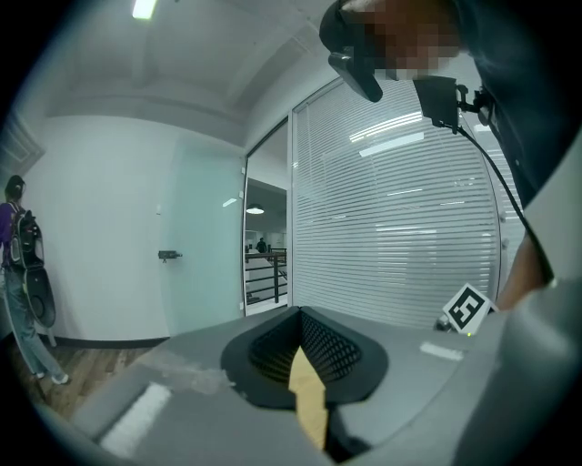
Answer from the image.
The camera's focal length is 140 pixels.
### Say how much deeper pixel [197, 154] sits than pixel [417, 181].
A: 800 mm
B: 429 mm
A: 800 mm

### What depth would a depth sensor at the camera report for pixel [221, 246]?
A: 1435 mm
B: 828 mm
A: 1435 mm

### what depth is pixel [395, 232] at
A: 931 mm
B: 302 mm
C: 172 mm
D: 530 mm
D: 530 mm

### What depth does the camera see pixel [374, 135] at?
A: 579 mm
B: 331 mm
A: 579 mm

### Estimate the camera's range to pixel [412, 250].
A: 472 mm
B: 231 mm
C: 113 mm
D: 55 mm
A: 472 mm

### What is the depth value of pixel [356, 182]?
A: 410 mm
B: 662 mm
B: 662 mm

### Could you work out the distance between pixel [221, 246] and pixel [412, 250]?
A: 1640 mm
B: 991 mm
A: 1640 mm

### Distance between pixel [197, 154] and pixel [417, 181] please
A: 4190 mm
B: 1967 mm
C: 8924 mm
B: 1967 mm

